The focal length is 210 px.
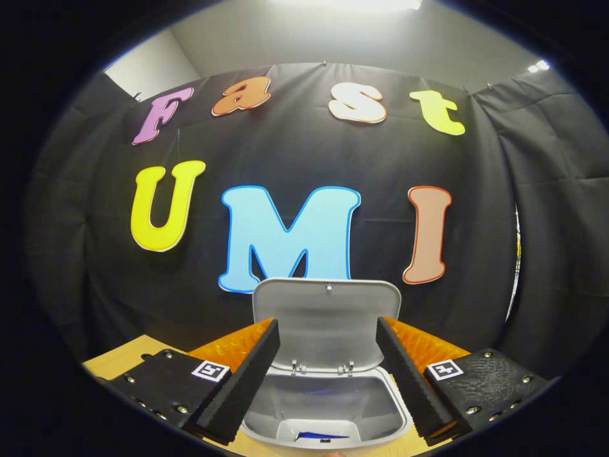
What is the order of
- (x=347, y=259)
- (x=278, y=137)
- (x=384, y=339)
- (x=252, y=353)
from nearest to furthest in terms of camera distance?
1. (x=252, y=353)
2. (x=384, y=339)
3. (x=347, y=259)
4. (x=278, y=137)

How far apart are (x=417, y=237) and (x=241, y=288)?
0.471 meters

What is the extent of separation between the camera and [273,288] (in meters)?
0.234

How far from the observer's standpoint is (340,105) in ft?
1.666

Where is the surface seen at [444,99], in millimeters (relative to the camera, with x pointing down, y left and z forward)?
(-587, -516, 484)

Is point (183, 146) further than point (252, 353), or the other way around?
point (183, 146)

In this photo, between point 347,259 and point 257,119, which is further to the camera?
point 257,119

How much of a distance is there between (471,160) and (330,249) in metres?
0.581

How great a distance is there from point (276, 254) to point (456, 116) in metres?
0.821

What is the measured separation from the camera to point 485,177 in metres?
0.452

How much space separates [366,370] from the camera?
24.6 cm

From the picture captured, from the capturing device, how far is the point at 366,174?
47.4cm

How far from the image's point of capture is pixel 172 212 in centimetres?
47.8

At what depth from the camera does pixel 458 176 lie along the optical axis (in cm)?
47.1

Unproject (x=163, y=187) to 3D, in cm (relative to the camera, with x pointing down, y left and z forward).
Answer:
(-14.1, 43.1, 49.1)

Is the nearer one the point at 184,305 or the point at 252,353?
the point at 252,353

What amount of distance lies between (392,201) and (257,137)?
16.21 inches

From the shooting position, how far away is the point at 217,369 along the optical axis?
0.064 metres

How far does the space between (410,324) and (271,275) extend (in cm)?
43.6

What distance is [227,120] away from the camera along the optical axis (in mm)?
514

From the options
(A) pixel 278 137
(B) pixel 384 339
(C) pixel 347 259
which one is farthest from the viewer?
(A) pixel 278 137

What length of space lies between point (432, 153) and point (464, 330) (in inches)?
26.80

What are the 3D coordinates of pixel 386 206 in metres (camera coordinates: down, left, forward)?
(-0.063, -0.200, 0.467)
